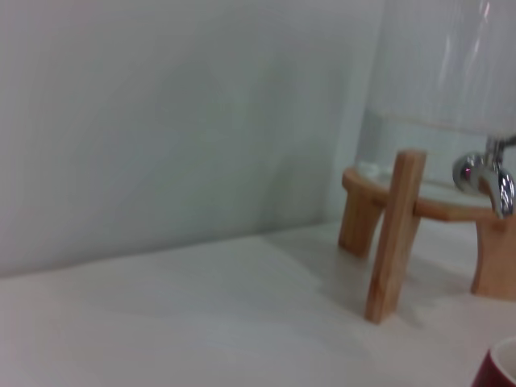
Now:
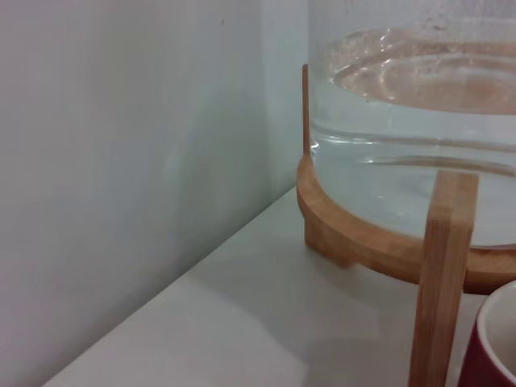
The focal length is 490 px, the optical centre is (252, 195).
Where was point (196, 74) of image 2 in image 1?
[302, 119]
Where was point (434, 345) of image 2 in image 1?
[391, 225]
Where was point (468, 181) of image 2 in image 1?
[420, 152]
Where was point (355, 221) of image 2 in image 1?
[369, 183]
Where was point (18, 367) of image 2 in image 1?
[166, 234]
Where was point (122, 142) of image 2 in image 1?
[256, 137]
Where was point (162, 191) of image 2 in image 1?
[264, 177]
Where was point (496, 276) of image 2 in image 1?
[429, 208]
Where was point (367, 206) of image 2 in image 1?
[377, 178]
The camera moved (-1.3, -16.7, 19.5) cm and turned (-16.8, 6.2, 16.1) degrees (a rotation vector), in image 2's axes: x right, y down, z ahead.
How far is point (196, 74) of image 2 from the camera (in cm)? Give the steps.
In image 1: (302, 119)
Lens distortion: small
Without the rotation = (302, 119) rotated by (16.8, -6.2, -16.1) degrees = (205, -42)
Parallax in y = -42 - 74 = -116 px
Pixels from centre = -42 - 195 = -237 px
Depth = (focal length × move down - pixels from centre × move ahead) / parallax = (490 × (-16.7) - (-237) × 19.5) / (-116) = (-8183 - (-4621.5)) / (-116) = -3561.5 / (-116) = 30.7 cm
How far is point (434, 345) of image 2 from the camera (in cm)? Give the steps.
In image 1: (391, 225)
Lens distortion: small
Without the rotation = (391, 225) rotated by (16.8, -6.2, -16.1) degrees = (322, 49)
Parallax in y = 49 - 345 = -296 px
Pixels from centre = 49 - 195 = -146 px
Depth = (focal length × move down - pixels from centre × move ahead) / parallax = (490 × (-16.7) - (-146) × 19.5) / (-296) = (-8183 - (-2847)) / (-296) = -5336 / (-296) = 18.0 cm
